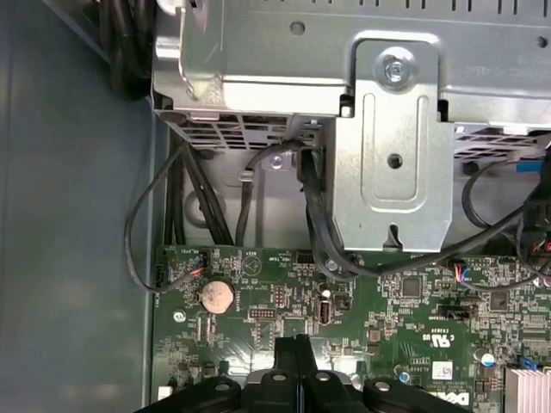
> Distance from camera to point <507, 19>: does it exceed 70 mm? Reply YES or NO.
YES.
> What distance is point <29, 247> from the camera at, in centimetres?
10.4
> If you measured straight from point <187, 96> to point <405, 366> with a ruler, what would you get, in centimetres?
20.5
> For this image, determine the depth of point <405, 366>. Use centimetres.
21.7
